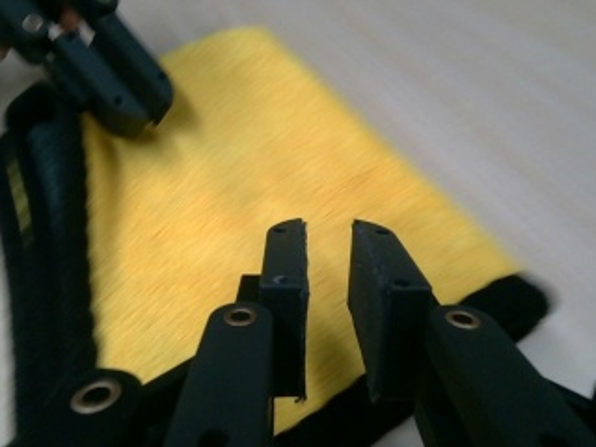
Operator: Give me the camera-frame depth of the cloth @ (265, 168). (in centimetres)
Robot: 17.6
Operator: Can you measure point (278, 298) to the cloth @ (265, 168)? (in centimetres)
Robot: 11.0
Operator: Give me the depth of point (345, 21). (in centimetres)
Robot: 25.5
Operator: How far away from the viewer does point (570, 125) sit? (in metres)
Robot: 0.192
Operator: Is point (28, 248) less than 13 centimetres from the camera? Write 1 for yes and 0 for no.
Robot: 0
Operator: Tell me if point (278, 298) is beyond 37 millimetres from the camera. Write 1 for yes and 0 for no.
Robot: 1
